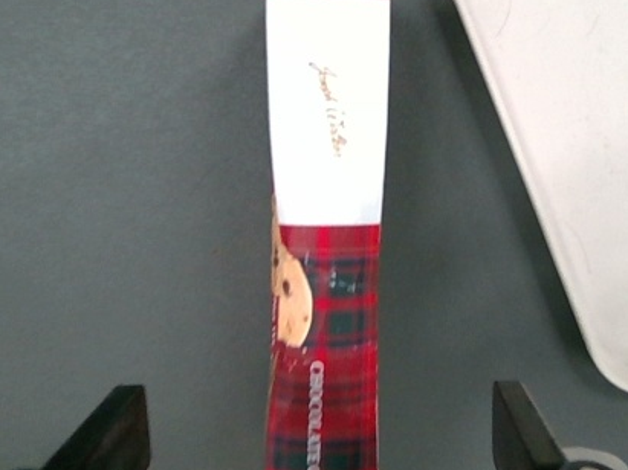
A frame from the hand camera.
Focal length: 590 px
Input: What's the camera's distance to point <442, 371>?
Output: 28.9 centimetres
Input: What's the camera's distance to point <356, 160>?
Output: 18.8 centimetres
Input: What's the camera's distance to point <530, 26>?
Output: 26.2 centimetres
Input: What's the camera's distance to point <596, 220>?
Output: 27.5 centimetres
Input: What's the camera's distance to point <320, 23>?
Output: 18.3 centimetres
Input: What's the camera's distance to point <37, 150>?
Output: 27.6 centimetres
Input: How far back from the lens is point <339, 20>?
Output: 18.3 centimetres
